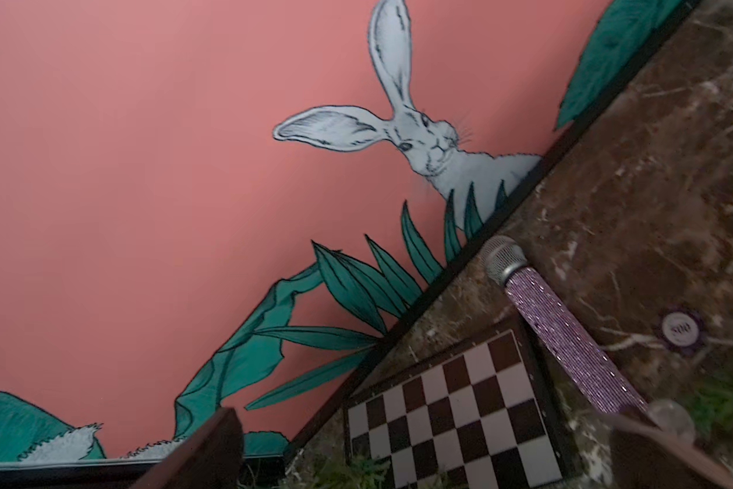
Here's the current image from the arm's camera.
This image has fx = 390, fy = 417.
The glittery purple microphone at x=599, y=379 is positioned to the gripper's right.
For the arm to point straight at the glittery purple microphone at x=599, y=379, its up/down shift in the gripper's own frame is 0.200 meters down.
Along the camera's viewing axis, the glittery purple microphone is 0.350 meters out.
